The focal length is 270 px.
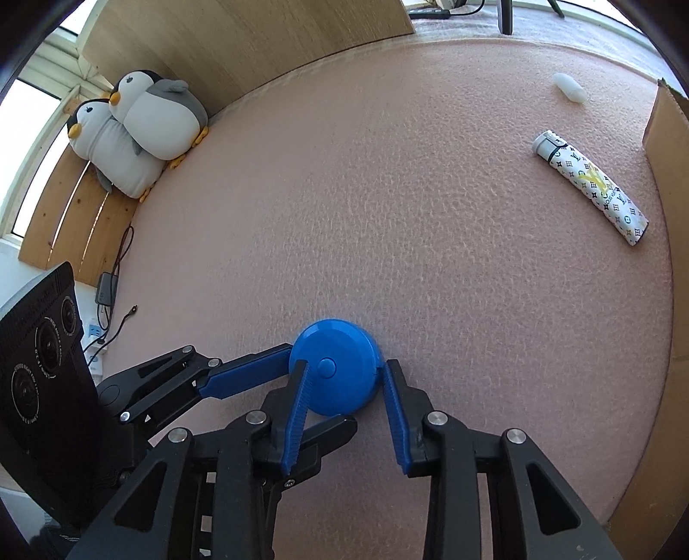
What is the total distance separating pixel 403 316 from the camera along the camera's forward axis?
0.427 feet

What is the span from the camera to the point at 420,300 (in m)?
0.128

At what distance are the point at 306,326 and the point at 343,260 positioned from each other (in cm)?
4.4

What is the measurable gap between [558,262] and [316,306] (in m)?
0.135

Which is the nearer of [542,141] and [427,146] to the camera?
[542,141]

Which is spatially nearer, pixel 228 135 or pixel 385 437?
pixel 385 437

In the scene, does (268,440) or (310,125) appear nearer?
(268,440)

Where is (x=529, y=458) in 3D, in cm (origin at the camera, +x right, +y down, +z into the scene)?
(5.4, 4.7, 5.3)

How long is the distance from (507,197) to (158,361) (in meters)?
0.224

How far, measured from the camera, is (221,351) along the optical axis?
0.188 metres

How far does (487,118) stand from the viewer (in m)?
0.129

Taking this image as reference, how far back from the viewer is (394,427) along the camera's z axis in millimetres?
86

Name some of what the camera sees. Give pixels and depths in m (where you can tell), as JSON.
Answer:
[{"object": "open cardboard box", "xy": [662, 129]}, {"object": "patterned white tube", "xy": [589, 188]}, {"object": "round blue disc", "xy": [345, 388], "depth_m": 0.120}]

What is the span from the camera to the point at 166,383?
114 mm

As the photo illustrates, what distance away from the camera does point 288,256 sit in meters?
0.175

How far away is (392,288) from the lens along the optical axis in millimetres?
137

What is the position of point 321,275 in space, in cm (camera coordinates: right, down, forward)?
(-1.5, -1.4, 15.9)

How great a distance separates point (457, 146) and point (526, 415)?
155mm
